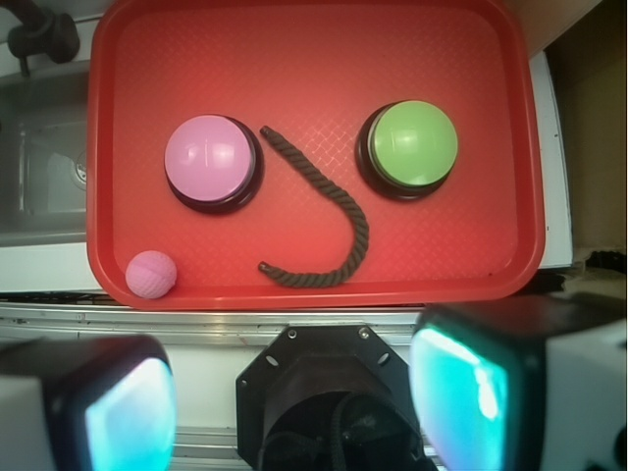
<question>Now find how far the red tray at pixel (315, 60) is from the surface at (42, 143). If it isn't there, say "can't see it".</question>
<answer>28.4 cm</answer>
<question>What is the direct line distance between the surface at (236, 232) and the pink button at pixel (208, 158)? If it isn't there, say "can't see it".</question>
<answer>7.0 cm</answer>
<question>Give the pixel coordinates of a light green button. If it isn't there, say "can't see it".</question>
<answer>(412, 143)</answer>
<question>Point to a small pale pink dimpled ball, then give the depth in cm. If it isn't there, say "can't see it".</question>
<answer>(151, 274), 26.7 cm</answer>
